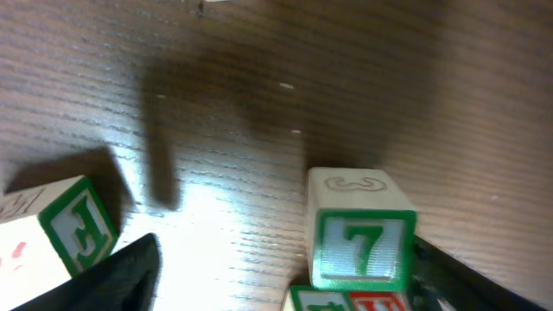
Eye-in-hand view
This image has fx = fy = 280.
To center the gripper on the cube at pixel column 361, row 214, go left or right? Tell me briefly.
Easy: right.
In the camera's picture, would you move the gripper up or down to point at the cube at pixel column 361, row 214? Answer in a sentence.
Go up.
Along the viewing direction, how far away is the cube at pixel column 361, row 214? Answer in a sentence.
It's about 0.084 metres away.
